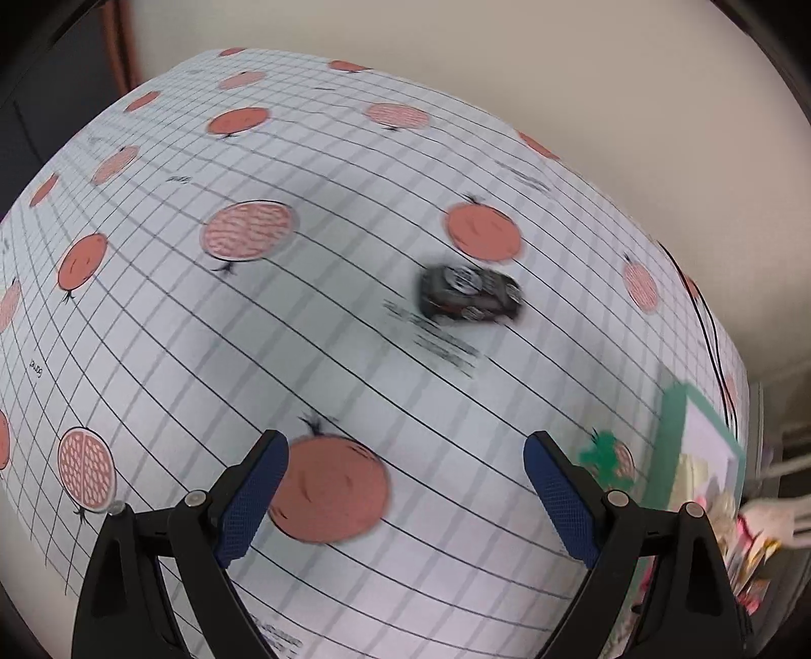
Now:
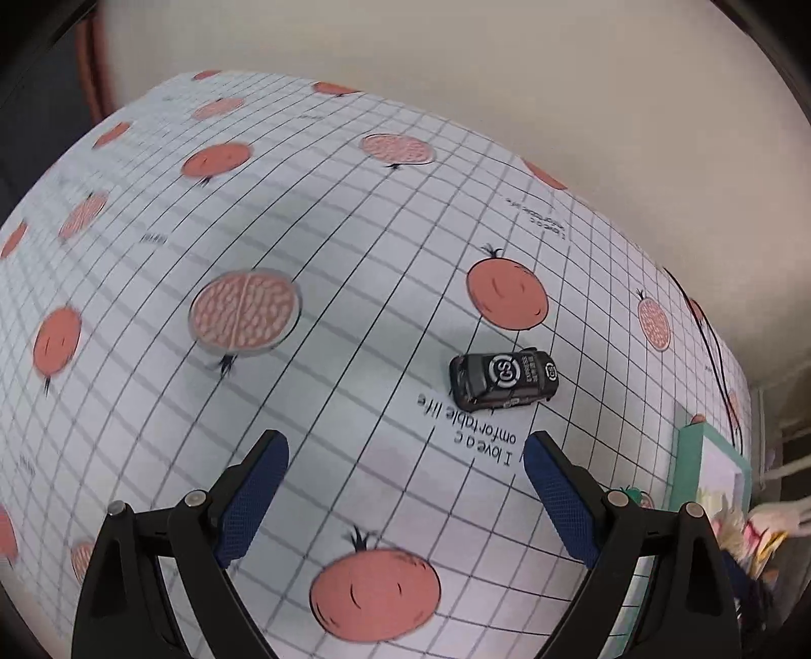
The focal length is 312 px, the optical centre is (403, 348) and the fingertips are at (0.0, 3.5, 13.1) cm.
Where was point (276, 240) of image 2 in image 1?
[283, 180]
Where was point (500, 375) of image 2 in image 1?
[458, 281]
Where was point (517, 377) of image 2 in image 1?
[478, 288]
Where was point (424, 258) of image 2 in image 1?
[410, 199]
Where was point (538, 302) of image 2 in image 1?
[511, 241]
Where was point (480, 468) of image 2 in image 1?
[440, 373]
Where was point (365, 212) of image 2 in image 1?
[362, 162]
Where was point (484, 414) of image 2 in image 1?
[446, 323]
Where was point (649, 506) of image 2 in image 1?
[631, 470]
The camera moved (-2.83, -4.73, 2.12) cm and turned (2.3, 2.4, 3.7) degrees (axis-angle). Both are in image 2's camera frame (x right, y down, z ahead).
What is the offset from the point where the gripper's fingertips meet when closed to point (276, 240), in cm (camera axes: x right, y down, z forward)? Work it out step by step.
Match in image 1: (283, 180)
Lens distortion: too large to triangulate
Depth ≈ 19.5 cm
Right of the camera ≈ -8.9 cm
Down from the camera ≈ -7.5 cm
Offset = (right, down, depth) - fingertips = (-8.9, -7.5, 19.5) - (0.0, 3.5, 13.1) = (-8.9, -11.0, 6.4) cm
Between the fingers? no
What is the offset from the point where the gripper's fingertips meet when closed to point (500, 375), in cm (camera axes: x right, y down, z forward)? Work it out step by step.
Match in image 1: (458, 281)
Lens distortion: small
Corrected for the turn = (458, 281) rotated by (-2.3, -2.4, -3.7) degrees = (440, 291)
Shift in y = 291 - 375 = -84 px
Pixels from centre = 291 - 348 = -57 px
Depth = (focal length · move down - pixels from centre · move ahead) / shift = (312 · (-4.73) - (-57) · 2.12) / (-84) = (-1475.76 - (-120.84)) / (-84) = -1354.92 / (-84) = 16.1 cm
Right of the camera ≈ 5.2 cm
Down from the camera ≈ 1.5 cm
Offset = (right, down, depth) - fingertips = (5.2, 1.5, 16.1) - (0.0, 3.5, 13.1) = (5.2, -2.0, 3.0) cm
Between the fingers? no
